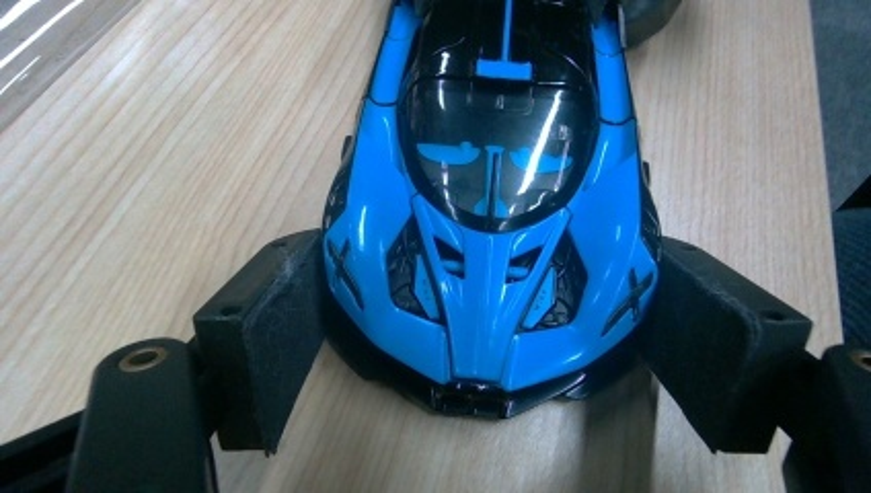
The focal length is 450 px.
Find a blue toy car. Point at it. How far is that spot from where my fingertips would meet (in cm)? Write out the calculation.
Where the fingertips would meet: pixel (476, 272), depth ≈ 11.2 cm
Blue toy car: pixel (491, 222), depth ≈ 8.1 cm
Forward = object depth - fingertip depth = 8.1 - 11.2 = -3.1 cm
Right of the fingertips ≈ 0.0 cm
Down from the fingertips ≈ -1.1 cm
Straight-line distance = √(forward² + right² + down²) = √((-3.1)² + 0.0² + (-1.1)²) = 3.3 cm
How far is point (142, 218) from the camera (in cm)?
11.6
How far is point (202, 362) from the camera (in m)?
0.064
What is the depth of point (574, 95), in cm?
8.9
